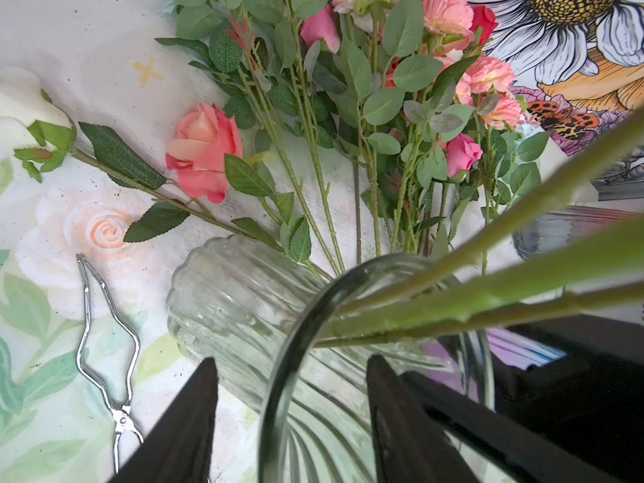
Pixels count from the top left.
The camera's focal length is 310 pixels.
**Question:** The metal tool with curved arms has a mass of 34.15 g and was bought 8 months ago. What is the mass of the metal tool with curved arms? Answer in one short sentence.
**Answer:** The metal tool has a mass of 34.15 g.

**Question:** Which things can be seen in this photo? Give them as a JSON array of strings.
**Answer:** ["clear ribbed vase", "green stems", "pink and coral flowers", "white flower", "green leaves", "metal tool with two curved arms", "black gripper fingers", "floral-patterned surface"]

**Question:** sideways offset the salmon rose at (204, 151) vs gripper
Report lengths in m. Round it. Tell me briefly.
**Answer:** 0.07 m left, roughly.

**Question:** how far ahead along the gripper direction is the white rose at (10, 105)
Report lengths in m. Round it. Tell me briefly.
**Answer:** 0.13 m in the pointing direction.

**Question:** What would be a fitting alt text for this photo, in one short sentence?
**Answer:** A gripper's view of green stems in a clear vase, with flowers and a metal tool on a floral-patterned surface.

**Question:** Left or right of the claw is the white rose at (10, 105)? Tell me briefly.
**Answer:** The answer is left.

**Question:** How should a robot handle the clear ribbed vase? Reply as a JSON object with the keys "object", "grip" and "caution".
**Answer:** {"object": "clear ribbed vase", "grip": "hold it gently but securely around the body", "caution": "it may be breakable, so avoid squeezing hard or knocking the rim"}

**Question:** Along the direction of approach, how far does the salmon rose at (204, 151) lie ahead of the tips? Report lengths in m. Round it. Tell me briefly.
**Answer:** Roughly 0.16 m ahead of the tips.

